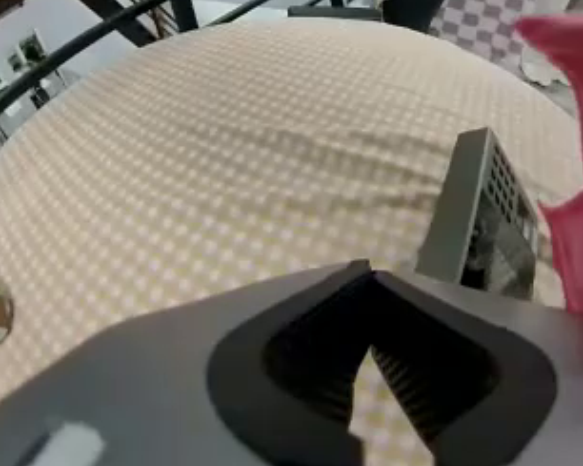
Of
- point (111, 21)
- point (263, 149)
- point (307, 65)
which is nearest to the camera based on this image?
point (263, 149)

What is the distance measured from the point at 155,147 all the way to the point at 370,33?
1.387 feet

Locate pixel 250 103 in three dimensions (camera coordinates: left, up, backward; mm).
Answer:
(63, 173, -377)

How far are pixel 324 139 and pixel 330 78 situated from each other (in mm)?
130

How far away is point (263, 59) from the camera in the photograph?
0.42m

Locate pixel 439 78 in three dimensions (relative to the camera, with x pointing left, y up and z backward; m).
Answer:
(-0.229, 0.235, -0.365)

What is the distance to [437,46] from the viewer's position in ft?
1.34

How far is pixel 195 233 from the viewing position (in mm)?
308

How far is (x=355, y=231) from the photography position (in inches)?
11.11

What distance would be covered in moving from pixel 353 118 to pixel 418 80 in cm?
14.3

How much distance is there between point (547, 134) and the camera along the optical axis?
0.978 feet

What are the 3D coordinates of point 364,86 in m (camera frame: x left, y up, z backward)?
(-0.101, 0.209, -0.369)

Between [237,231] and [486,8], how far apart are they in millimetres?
1392

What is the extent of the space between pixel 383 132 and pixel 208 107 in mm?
247

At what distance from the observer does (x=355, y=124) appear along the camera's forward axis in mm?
336

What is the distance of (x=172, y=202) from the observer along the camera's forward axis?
327 millimetres

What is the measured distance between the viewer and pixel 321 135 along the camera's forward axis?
33.2 cm

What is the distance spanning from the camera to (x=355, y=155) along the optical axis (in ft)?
1.03

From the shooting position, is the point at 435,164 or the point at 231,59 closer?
the point at 435,164

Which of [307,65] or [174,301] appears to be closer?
[174,301]

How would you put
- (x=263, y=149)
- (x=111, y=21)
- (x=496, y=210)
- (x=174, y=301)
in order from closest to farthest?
(x=496, y=210), (x=174, y=301), (x=263, y=149), (x=111, y=21)

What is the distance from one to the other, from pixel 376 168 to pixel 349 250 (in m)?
0.10

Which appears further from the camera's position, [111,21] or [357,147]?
[111,21]
